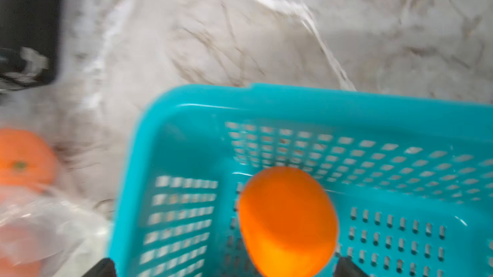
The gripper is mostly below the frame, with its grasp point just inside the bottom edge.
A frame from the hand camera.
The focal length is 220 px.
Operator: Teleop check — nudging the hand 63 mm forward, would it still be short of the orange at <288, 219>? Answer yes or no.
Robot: no
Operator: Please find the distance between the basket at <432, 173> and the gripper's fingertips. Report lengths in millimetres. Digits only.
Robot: 134
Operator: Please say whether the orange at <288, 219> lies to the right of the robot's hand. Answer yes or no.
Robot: yes
